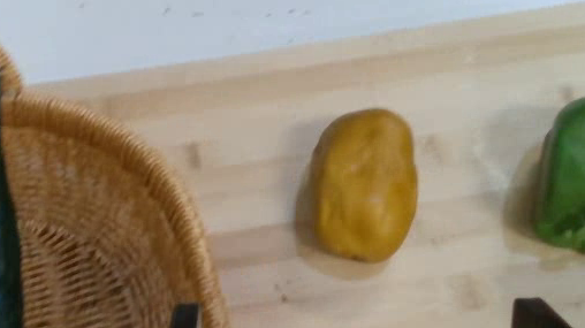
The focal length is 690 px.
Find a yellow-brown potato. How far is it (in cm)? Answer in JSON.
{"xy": [365, 185], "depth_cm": 37.8}
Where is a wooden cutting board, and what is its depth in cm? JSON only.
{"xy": [453, 65], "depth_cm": 48.6}
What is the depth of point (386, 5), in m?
0.545
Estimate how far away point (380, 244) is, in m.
0.379
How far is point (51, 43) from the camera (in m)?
0.544
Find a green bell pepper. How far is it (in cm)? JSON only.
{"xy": [568, 183], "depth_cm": 37.9}
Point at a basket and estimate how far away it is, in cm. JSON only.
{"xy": [107, 259], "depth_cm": 41.2}
